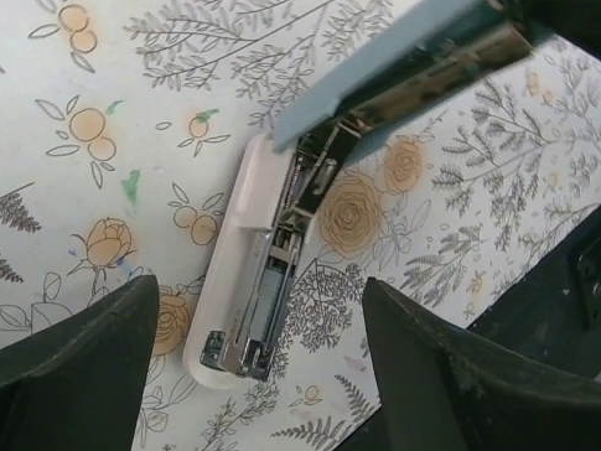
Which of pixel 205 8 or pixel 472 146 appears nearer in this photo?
pixel 205 8

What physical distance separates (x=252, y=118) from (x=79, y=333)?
13.5 cm

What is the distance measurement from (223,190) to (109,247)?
52 mm

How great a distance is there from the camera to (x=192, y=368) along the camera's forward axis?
0.655 feet

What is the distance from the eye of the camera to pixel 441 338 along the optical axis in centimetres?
9.6

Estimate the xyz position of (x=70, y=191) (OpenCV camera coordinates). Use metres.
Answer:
(-0.083, -0.012, 0.169)

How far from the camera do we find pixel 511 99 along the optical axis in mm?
302

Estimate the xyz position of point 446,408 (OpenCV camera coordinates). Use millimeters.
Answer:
(25, 31, 84)

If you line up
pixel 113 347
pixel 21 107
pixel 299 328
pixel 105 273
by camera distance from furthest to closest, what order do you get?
pixel 299 328 > pixel 105 273 > pixel 21 107 > pixel 113 347

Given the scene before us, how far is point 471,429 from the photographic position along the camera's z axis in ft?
0.245

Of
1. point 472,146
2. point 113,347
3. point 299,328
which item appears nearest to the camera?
point 113,347

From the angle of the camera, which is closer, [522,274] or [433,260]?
[433,260]

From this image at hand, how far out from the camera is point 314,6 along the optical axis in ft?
0.714

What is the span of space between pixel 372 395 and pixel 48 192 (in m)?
0.193

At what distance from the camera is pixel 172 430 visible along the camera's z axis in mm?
202

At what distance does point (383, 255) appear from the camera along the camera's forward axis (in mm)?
258

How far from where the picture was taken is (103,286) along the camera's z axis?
0.589ft

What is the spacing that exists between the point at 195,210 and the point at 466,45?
115mm

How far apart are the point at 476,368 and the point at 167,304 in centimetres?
14.1

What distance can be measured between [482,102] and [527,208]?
8.2cm

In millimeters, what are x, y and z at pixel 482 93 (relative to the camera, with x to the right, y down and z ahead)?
(104, -76, 287)

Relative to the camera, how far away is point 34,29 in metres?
0.157

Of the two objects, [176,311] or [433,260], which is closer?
[176,311]
